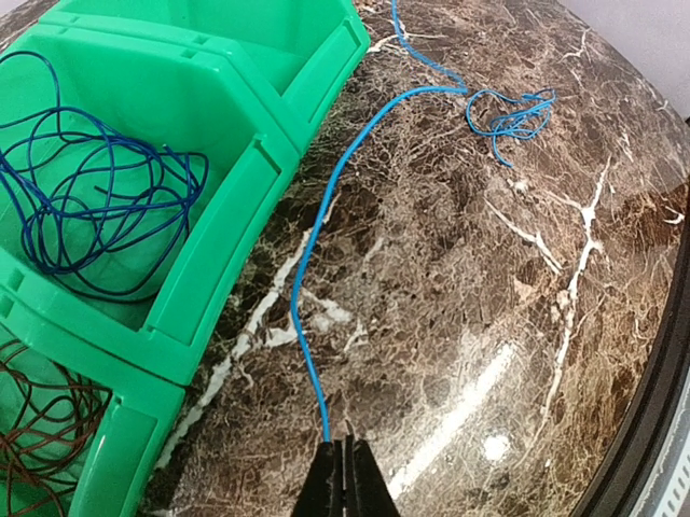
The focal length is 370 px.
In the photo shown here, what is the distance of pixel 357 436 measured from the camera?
6.42 inches

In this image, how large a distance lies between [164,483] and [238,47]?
200mm

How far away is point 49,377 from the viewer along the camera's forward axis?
14.2 centimetres

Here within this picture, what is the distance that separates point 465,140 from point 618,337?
181mm

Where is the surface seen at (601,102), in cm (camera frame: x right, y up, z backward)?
(29.5, 17.5, -31.3)

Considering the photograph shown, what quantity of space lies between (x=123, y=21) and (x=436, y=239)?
20.9 cm

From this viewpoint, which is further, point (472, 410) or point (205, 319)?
point (472, 410)

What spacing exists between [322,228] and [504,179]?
0.444 feet

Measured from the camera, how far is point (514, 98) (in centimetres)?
27.6

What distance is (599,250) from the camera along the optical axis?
0.230m

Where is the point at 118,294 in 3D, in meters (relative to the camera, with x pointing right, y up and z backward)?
(-0.107, -0.017, -0.159)

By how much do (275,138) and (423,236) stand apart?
100 mm

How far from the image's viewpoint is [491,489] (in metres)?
0.159

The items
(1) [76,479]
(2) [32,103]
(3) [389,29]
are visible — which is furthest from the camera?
(3) [389,29]

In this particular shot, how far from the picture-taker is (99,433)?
105 millimetres

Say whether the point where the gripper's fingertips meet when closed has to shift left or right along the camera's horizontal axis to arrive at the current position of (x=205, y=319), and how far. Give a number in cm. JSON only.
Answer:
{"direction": "left", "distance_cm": 5.4}

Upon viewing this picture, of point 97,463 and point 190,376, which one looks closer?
point 97,463

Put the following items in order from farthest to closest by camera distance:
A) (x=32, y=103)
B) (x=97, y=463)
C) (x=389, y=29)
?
(x=389, y=29) → (x=32, y=103) → (x=97, y=463)

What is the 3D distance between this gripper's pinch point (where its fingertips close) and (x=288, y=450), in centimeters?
7.6

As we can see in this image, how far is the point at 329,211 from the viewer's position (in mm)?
205

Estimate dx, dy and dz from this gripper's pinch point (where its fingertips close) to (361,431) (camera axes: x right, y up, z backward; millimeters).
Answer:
(10, -28, -72)

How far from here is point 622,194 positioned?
26.1cm

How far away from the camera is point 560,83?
0.307 meters

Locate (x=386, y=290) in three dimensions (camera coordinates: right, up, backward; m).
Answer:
(0.026, -0.016, -0.193)

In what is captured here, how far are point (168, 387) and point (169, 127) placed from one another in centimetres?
13.2

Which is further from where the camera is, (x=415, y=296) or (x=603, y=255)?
(x=603, y=255)

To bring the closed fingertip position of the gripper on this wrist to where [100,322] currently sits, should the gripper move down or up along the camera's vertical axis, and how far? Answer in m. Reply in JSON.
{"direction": "up", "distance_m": 0.034}
